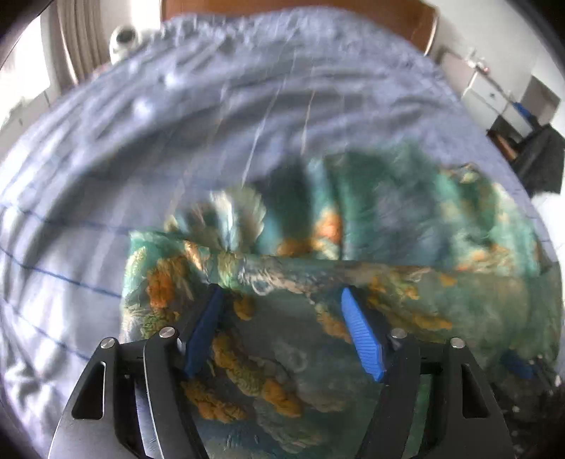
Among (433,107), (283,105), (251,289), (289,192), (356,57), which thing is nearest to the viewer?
(251,289)

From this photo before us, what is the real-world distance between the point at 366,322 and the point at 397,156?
0.513ft

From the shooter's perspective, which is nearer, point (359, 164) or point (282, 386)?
point (282, 386)

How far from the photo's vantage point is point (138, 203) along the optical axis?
0.147 m

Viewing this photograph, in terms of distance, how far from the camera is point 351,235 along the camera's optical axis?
12.2cm

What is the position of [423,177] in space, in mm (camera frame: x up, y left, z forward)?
(52, -132, 165)

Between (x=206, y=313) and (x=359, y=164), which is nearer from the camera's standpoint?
(x=206, y=313)

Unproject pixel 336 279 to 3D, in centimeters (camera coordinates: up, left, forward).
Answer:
(-2.1, -2.6, 9.8)

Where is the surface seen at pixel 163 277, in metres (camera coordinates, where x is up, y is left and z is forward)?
(-0.019, 0.053, 0.086)

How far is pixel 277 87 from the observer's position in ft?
0.796

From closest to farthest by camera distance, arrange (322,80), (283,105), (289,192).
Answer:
(289,192), (283,105), (322,80)

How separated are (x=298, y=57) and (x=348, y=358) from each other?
0.654m

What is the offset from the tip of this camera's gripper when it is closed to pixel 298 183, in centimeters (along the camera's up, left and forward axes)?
(6.8, -1.2, 0.8)

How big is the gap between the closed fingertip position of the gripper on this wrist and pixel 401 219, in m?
0.095

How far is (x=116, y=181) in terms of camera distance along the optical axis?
14.8 centimetres

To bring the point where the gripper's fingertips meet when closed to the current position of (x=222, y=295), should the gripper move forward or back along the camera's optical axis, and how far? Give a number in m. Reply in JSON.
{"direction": "back", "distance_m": 0.042}

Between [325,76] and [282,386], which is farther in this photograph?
[325,76]

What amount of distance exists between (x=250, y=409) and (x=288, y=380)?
0.020 meters

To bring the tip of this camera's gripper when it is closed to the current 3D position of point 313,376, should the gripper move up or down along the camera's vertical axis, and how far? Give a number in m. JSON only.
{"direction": "down", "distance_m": 0.022}

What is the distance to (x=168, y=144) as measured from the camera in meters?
0.176

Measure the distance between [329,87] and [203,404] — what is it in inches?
15.41

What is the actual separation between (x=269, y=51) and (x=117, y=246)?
0.646 metres

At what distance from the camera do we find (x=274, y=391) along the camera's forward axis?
0.069m

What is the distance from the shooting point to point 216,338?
0.081 meters

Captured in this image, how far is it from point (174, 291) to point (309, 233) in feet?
0.253

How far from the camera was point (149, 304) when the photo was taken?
77 mm

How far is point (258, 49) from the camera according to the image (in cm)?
48.1
